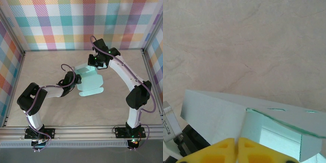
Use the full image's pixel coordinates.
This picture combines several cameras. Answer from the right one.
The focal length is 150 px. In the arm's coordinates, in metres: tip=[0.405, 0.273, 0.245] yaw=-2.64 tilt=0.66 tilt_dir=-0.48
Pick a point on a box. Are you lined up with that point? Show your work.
Box: pixel (213, 115)
Spot straight below the gripper: (280, 114)
Offset right in the picture ~ -0.037 m
Offset up in the picture ~ 0.014 m
Picture right, in the arm's axes = (cos(yaw), sin(yaw)) = (cos(-2.64), sin(-2.64)) = (-0.877, -0.481)
Picture up, in the arm's axes = (-sin(yaw), cos(yaw)) = (0.481, -0.877)
Move = offset right * picture right + offset up * picture up = -0.037 * (-0.877, -0.481) + 0.014 * (0.481, -0.877) = (0.039, 0.006) m
New position = tip + move = (0.405, 0.273) + (0.039, 0.006) = (0.444, 0.279) m
Distance to move = sqrt(0.039**2 + 0.006**2) = 0.039 m
Lined up (within 0.02 m)? 0.039 >= 0.02, so no
